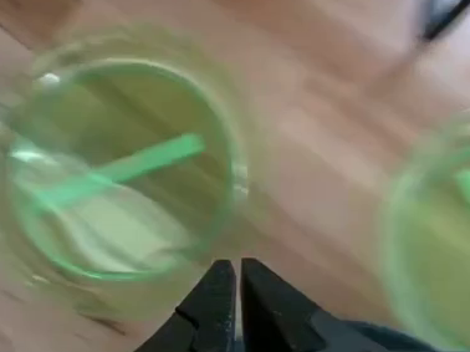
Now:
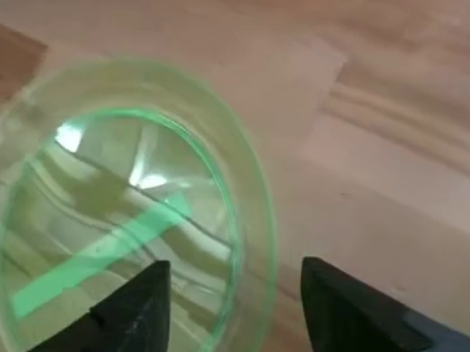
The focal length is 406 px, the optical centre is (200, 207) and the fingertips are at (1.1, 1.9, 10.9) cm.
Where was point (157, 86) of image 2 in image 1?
[185, 56]
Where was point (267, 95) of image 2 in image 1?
[261, 84]
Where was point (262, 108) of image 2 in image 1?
[258, 92]
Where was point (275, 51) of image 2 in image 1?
[264, 58]
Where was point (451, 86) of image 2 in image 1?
[363, 104]
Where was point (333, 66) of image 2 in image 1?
[300, 77]
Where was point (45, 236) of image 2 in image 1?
[68, 153]
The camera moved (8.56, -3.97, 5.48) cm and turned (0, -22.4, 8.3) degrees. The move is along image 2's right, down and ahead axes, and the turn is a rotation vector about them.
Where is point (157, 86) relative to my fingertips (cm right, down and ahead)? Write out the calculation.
Match in image 1: (185, 56)
Lens distortion: small
Corrected for the turn = (185, 56) rotated by (0, 22.4, -8.3) degrees = (326, 40)
Parallax in x = 326 − 157 = 169 px
Pixels from centre = 326 − 200 = 126 px
Depth = (focal length × move right − pixels from centre × move ahead) / parallax = (406 × 8.56 − 126 × 5.48) / 169 = (3475.36 − 690.48) / 169 = 2784.88 / 169 = 16.5 cm
Right of the camera = (x − centre x) × depth / focal length = (157 − 200) × 16.5 / 406 = -1.7 cm
Down from the camera = (y − centre y) × depth / focal length = (86 − 207) × 16.5 / 406 = -4.9 cm
From the fingertips = (right, down, depth) − fingertips = (-1.7, -4.9, 16.5) − (1.1, 1.9, 10.9) = (-2.8, -6.8, 5.6) cm
Between the fingers? no
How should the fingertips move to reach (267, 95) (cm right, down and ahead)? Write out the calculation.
Match in image 1: (261, 84)
Lens distortion: small
Corrected for the turn = (261, 84) rotated by (0, 22.4, -8.3) degrees = (420, 45)
Parallax in x = 420 − 267 = 153 px
Pixels from centre = 420 − 200 = 220 px
Depth = (focal length × move right − pixels from centre × move ahead) / parallax = (406 × 8.56 − 220 × 5.48) / 153 = (3475.36 − 1205.6) / 153 = 2269.76 / 153 = 14.8 cm
Right of the camera = (x − centre x) × depth / focal length = (267 − 200) × 14.8 / 406 = 2.4 cm
Down from the camera = (y − centre y) × depth / focal length = (95 − 207) × 14.8 / 406 = -4.1 cm
From the fingertips = (right, down, depth) − fingertips = (2.4, -4.1, 14.8) − (1.1, 1.9, 10.9) = (1.3, -6.0, 3.9) cm
Between the fingers? no
